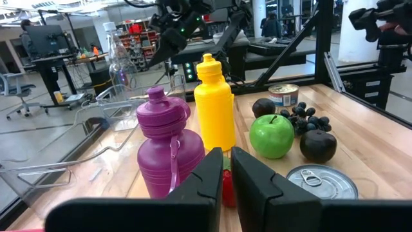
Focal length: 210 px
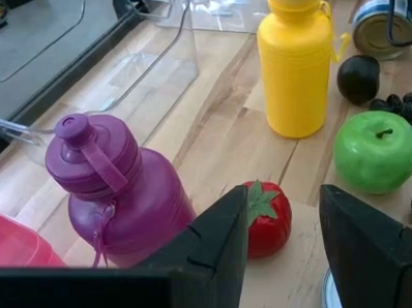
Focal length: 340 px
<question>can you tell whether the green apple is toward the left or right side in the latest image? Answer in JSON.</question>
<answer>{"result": "right"}</answer>
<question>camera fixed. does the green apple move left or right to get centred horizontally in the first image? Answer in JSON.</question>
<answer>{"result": "left"}</answer>
